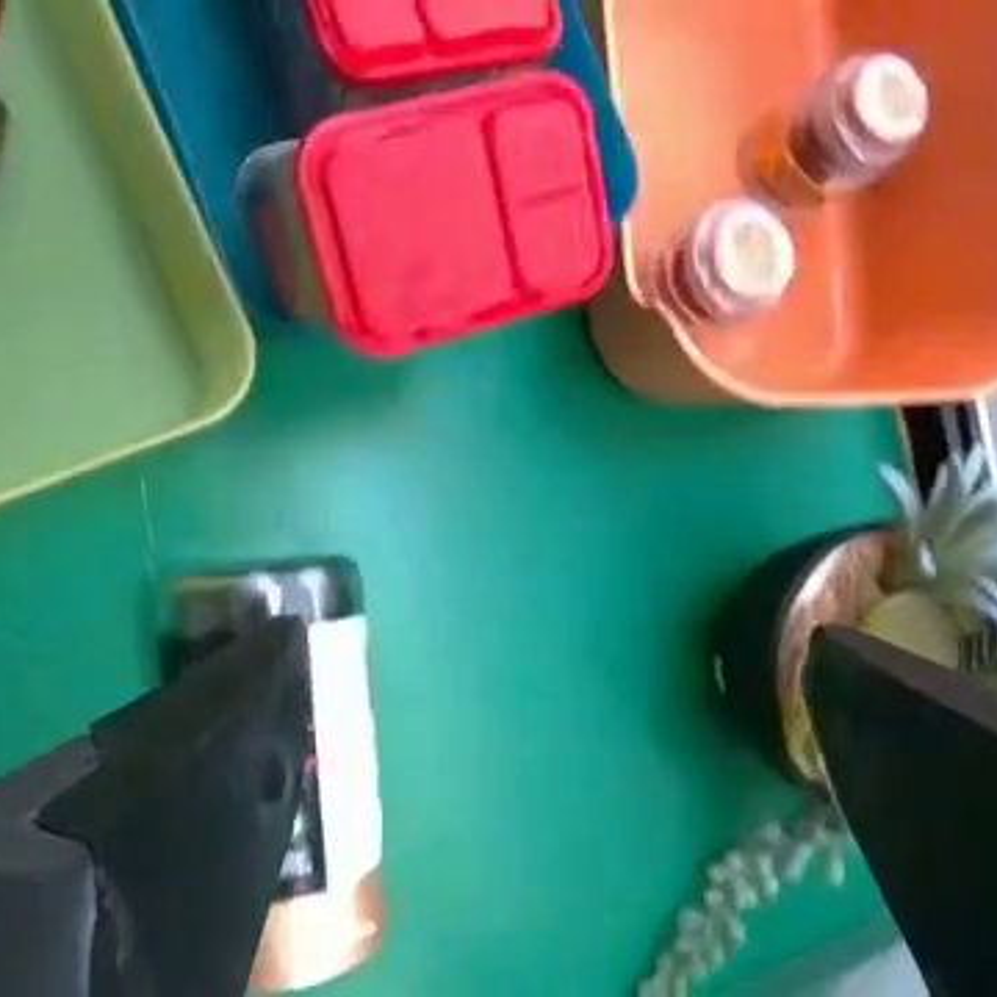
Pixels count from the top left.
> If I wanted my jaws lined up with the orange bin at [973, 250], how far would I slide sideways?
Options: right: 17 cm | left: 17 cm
right: 17 cm
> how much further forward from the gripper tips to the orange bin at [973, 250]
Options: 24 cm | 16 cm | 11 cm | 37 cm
24 cm
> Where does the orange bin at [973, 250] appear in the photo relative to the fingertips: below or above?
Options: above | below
above
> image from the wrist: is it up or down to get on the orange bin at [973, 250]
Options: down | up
up
